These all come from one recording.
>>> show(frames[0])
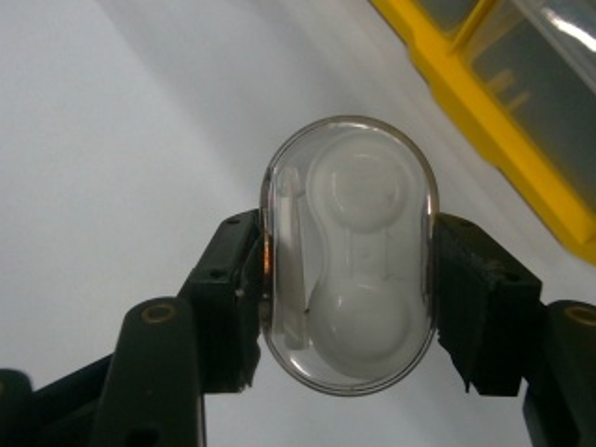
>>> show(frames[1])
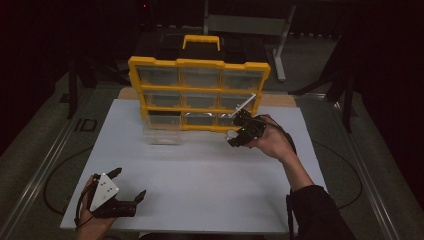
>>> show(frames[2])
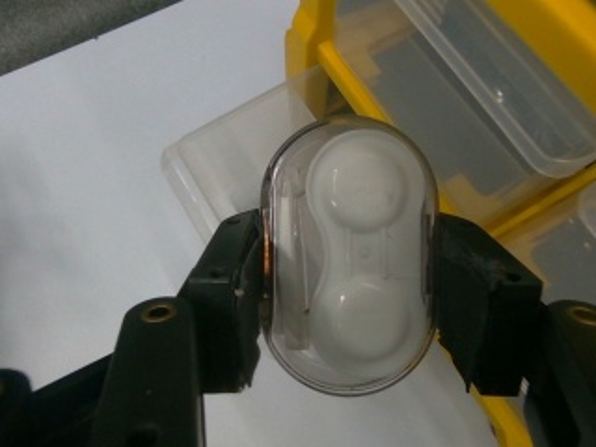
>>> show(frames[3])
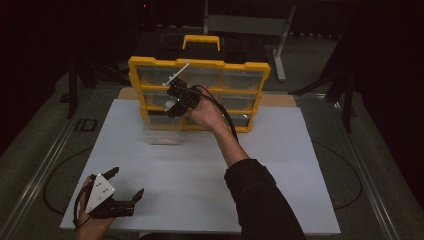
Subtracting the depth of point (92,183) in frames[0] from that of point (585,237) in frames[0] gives -3 cm.
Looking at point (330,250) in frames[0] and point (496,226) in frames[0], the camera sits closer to point (330,250) in frames[0].
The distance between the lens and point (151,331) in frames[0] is 6 cm.
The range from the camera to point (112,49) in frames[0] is 25 cm.
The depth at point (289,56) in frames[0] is 24 cm.
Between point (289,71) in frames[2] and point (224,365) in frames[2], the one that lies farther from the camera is point (289,71) in frames[2].
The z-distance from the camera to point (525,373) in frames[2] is 7 cm.
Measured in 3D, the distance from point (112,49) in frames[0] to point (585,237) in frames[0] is 29 cm.
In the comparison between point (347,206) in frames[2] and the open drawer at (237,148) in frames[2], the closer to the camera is point (347,206) in frames[2].
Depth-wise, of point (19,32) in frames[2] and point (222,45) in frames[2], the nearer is point (222,45) in frames[2].
